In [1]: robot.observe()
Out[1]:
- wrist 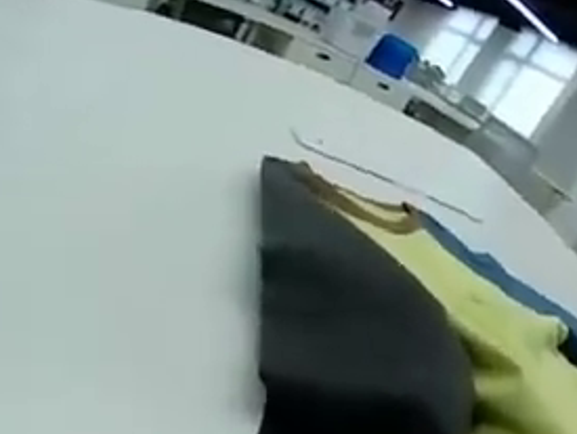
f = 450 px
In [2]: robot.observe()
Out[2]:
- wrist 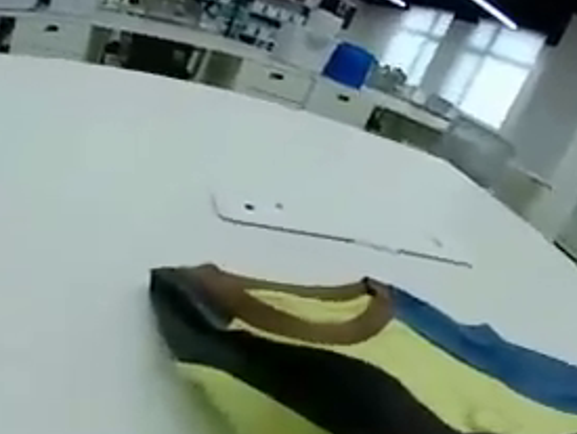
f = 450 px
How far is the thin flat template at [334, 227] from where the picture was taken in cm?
42.2
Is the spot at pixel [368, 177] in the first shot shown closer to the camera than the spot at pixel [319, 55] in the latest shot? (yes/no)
Yes.
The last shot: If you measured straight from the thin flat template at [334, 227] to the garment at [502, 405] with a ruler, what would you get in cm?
23.2
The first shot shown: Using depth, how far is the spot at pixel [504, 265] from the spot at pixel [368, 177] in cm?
19.2
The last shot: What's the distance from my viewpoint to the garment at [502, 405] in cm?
23.9
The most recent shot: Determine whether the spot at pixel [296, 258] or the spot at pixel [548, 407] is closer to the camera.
spot at pixel [548, 407]
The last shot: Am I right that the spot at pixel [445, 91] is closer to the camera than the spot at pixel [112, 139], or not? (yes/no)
No.
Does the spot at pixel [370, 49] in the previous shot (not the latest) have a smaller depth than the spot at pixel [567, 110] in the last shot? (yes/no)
Yes.
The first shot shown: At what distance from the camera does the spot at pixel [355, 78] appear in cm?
245.6
